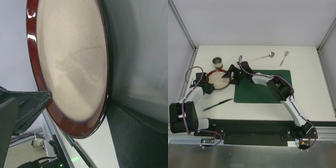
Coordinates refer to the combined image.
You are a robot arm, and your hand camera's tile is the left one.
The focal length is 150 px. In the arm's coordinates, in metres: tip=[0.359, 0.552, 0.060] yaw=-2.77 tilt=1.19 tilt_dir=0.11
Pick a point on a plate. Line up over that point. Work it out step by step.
Plate: at (71, 53)
Where the gripper would land: (87, 92)
Offset right in the image ≈ -0.043 m
Offset up in the image ≈ 0.025 m
Image right, in the arm's axes = (cos(yaw), sin(yaw)) = (cos(-2.77), sin(-2.77)) = (-0.932, -0.363)
Image up, in the arm's axes = (-sin(yaw), cos(yaw)) = (0.363, -0.932)
Move = offset right · image right + offset up · image up = -0.043 · (-0.932, -0.363) + 0.025 · (0.363, -0.932) = (0.049, -0.008) m
Goal = tip + move = (0.359, 0.552) + (0.049, -0.008) = (0.408, 0.544) m
Distance to move = √(0.049² + (-0.008)²) = 0.050 m
Already lined up (within 0.02 m)? 0.050 ≥ 0.02, so no
